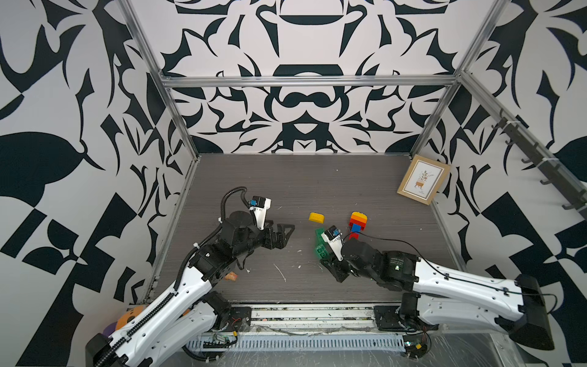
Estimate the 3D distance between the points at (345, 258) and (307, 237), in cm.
39.2
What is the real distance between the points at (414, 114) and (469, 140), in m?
0.28
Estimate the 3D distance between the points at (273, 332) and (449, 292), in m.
0.53
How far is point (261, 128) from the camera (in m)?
1.15
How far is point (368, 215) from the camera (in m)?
0.98
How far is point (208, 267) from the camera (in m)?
0.52
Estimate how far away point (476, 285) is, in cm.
46.0
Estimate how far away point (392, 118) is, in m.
1.11
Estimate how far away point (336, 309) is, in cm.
78.9
